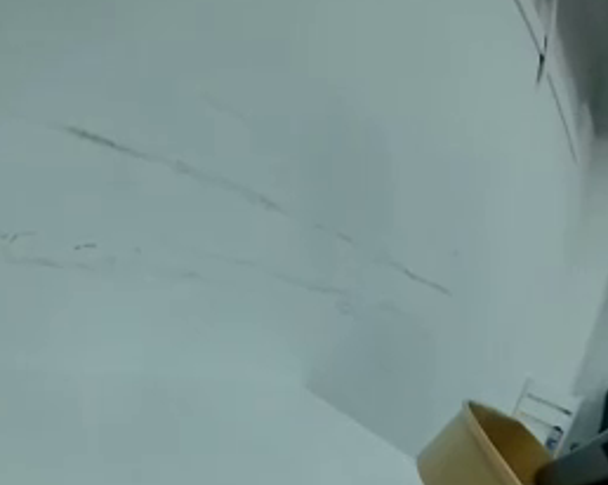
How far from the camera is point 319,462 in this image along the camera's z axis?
1.315 feet

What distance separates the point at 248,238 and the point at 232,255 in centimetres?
4.0

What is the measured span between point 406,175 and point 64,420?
0.815 metres

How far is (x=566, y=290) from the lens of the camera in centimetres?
226.5

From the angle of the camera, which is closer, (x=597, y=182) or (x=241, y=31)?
(x=241, y=31)

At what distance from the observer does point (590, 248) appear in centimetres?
224.8

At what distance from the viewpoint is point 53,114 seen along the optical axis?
38.6 cm

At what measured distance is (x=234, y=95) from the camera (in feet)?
1.781

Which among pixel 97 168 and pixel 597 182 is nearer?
pixel 97 168

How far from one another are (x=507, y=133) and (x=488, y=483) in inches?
54.10

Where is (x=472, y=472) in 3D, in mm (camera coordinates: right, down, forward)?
(87, 110, 143)

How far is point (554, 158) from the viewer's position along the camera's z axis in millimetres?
1703

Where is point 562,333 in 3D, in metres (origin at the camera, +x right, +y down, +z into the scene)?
(1.865, 0.555, 2.192)

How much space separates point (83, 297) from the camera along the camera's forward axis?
42.1 centimetres

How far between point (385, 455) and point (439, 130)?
79.6 cm

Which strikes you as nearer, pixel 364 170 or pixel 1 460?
pixel 1 460

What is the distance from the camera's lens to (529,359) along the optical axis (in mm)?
2048

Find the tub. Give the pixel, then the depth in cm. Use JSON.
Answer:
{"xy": [496, 472], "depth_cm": 13.4}
